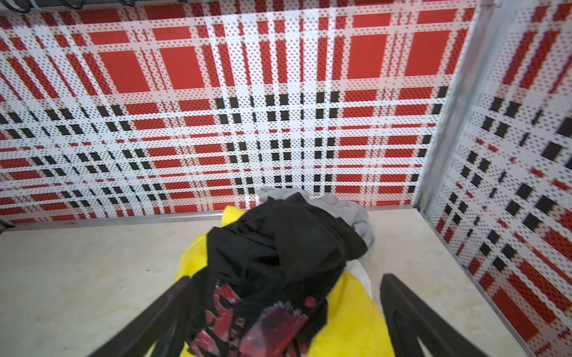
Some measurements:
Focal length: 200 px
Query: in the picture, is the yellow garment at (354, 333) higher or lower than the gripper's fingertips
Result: lower
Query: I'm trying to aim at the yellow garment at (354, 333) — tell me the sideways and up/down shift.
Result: 7.9 centimetres right; 17.9 centimetres down
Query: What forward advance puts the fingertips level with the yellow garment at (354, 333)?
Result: approx. 7.0 centimetres
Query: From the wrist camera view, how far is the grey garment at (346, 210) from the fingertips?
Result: approx. 38.2 centimetres
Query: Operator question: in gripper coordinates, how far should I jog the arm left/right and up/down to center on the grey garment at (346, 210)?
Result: 13.4 centimetres right; 18.4 centimetres down
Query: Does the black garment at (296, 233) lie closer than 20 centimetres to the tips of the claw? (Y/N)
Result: Y
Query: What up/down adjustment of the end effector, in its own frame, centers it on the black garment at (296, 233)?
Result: 5.5 centimetres down
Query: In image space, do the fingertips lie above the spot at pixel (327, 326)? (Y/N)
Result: Y
